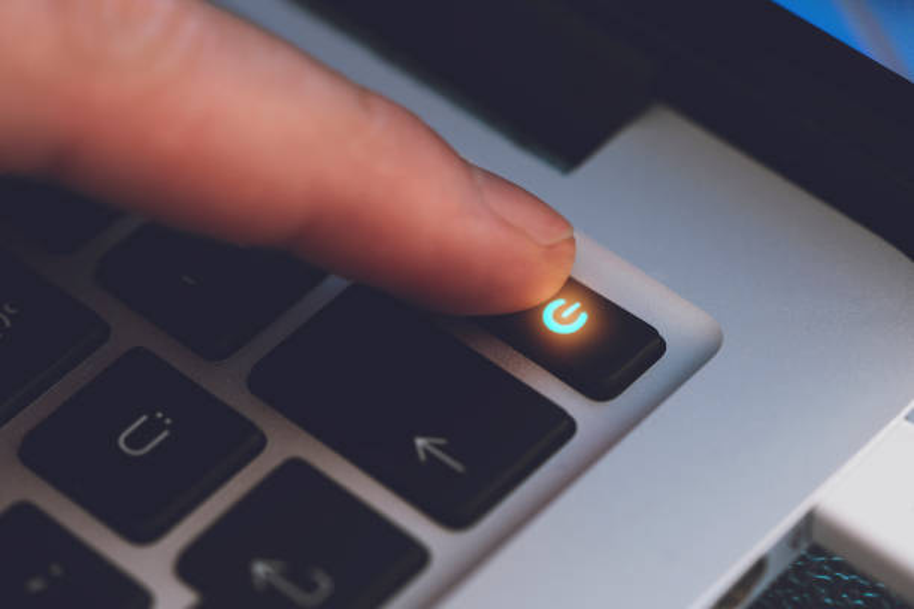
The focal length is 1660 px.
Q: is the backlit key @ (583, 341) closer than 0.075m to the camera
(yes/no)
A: No
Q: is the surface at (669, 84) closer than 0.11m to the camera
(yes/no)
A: No
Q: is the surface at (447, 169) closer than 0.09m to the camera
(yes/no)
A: No
